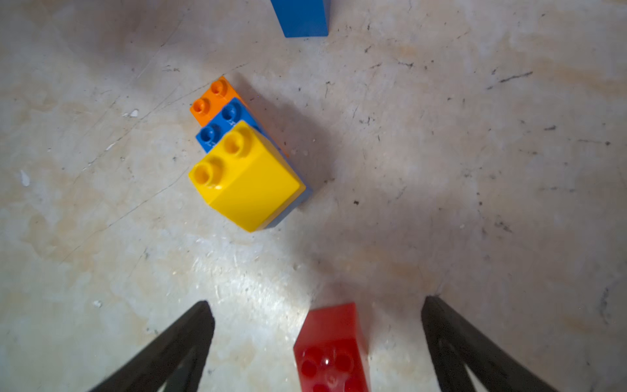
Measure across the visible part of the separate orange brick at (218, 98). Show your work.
Physical span ≈ 3.1 cm
Edge pixels: (194, 117), (233, 88)
Span in the image = sqrt((233 - 194)^2 + (117 - 88)^2) = 49 px
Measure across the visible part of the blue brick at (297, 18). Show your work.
Physical span ≈ 3.4 cm
Edge pixels: (278, 18), (329, 18)
Span in the image = 329 - 278 = 51 px
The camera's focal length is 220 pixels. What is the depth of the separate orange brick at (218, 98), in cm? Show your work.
Distance = focal length * physical span / span in the image = 220 * 3.1 / 49 = 13.9 cm
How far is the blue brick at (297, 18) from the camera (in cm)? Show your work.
Distance = focal length * physical span / span in the image = 220 * 3.4 / 51 = 14.7 cm
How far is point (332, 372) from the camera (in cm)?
10.4
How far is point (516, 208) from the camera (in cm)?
13.2
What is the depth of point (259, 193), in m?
0.097
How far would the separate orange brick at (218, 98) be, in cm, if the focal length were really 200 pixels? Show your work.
Distance = focal length * physical span / span in the image = 200 * 3.1 / 49 = 12.7 cm
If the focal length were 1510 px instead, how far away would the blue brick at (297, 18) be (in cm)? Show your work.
Distance = focal length * physical span / span in the image = 1510 * 3.4 / 51 = 100.7 cm
